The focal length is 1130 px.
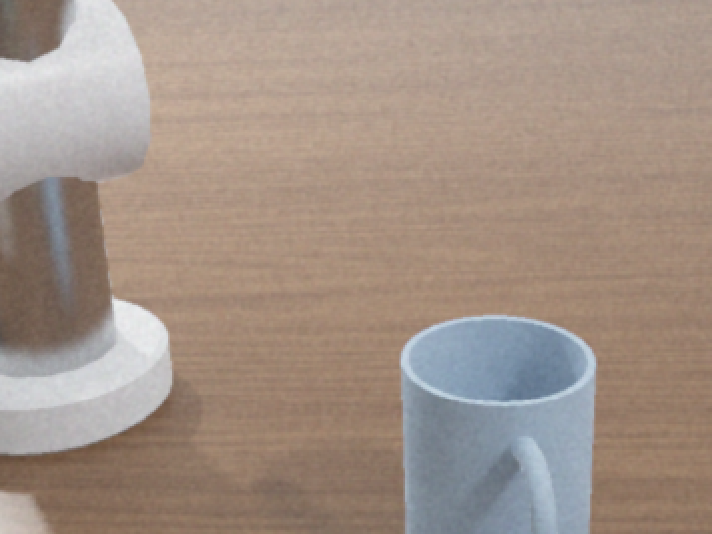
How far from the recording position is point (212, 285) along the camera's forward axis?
0.82 meters

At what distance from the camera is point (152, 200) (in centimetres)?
99.5

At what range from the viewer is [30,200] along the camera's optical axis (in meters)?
0.59

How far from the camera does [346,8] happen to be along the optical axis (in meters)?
1.81

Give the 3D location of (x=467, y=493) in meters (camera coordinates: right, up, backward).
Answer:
(0.045, -0.092, -0.469)

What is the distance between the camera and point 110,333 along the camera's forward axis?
0.65 meters

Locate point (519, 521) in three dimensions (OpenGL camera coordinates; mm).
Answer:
(66, -103, -470)

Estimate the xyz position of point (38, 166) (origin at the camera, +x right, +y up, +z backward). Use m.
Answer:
(-0.164, 0.052, -0.573)

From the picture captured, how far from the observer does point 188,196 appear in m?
1.00

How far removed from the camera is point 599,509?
0.56 meters

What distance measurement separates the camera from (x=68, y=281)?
61.2 centimetres

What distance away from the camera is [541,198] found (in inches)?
37.72
